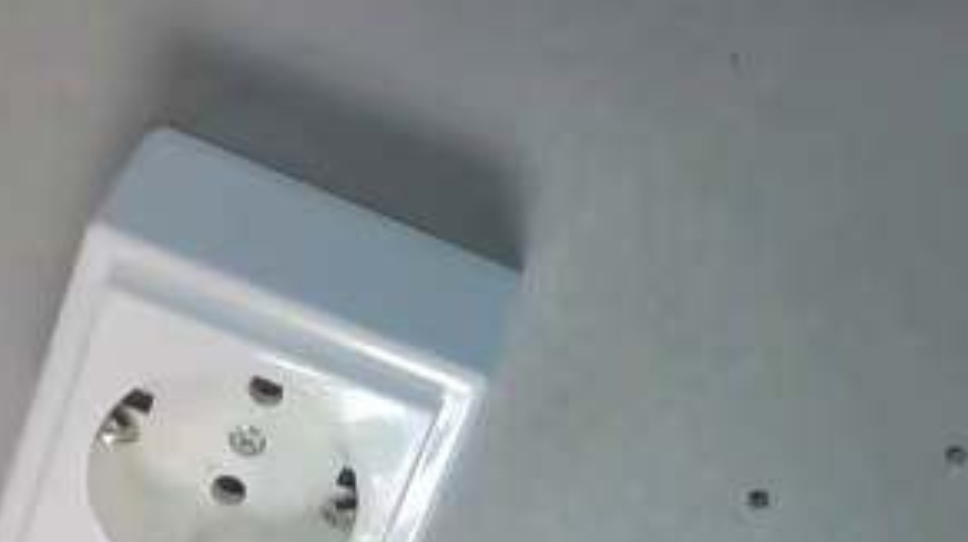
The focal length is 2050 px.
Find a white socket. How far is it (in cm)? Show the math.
Location: (267, 374)
Edge pixels: (53, 339), (445, 477)
Apparent span = √((445 - 53)² + (477 - 339)²) = 416 px
Physical span ≈ 5.8 cm
Depth = focal length × physical span / apparent span = 2050 × 5.8 / 416 = 28.6 cm
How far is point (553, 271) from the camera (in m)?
0.34
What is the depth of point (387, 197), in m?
0.33
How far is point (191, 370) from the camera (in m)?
0.29
